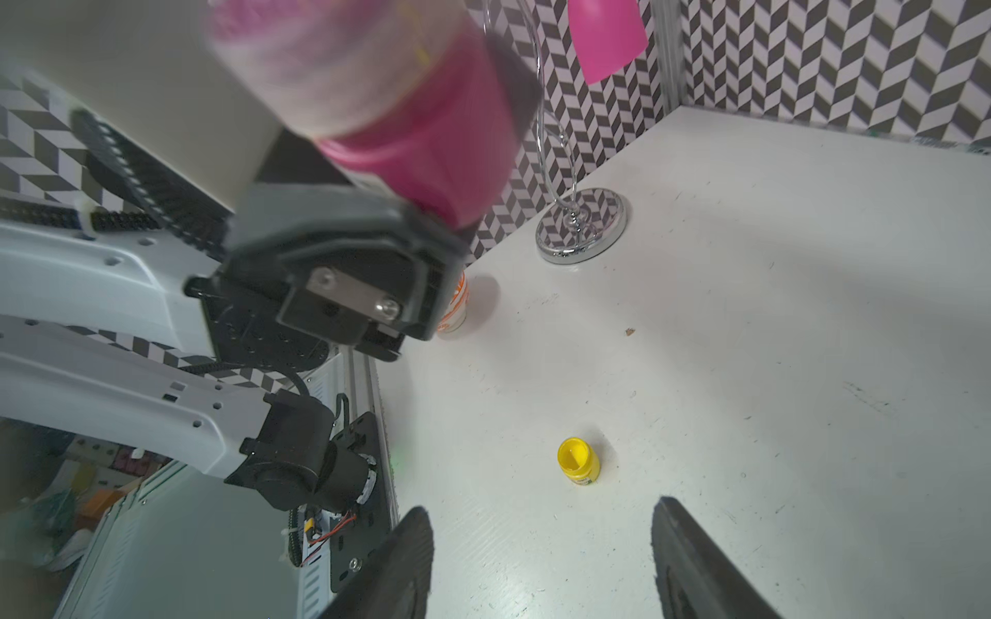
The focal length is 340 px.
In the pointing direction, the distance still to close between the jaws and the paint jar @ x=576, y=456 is 0.167 meters.
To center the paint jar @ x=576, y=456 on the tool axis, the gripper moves 0.044 meters right and 0.151 meters down.
